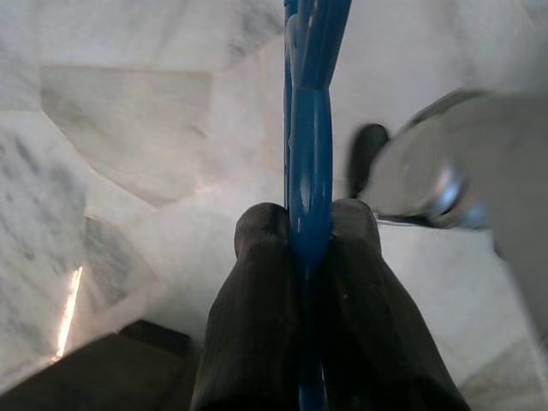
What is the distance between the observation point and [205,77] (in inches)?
24.21

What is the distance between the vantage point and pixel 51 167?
694mm

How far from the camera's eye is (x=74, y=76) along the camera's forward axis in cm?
64.4

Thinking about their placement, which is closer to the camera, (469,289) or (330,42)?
(330,42)

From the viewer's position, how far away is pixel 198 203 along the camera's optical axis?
0.675 m

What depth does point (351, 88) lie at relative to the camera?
0.583m

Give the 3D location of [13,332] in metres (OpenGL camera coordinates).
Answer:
(-0.641, -0.313, -0.851)

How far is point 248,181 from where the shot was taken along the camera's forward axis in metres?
0.650

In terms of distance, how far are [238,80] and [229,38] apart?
69 mm

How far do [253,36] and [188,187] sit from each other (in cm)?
29.6

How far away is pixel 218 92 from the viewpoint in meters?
0.619

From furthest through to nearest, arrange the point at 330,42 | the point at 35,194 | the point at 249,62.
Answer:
1. the point at 35,194
2. the point at 249,62
3. the point at 330,42

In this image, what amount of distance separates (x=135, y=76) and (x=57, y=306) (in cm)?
56.2

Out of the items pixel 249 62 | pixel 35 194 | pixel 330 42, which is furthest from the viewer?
pixel 35 194

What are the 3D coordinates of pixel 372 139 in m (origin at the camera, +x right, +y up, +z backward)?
(0.171, 0.114, -0.592)

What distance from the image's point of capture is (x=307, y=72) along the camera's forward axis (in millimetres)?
70

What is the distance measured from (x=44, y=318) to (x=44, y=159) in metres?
0.399

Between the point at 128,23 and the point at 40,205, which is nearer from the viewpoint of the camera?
the point at 128,23

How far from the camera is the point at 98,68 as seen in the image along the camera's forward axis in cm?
63.4

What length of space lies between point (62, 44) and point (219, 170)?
369mm

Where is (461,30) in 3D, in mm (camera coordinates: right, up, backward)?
(301, 279, -543)

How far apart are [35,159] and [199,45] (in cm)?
40.9
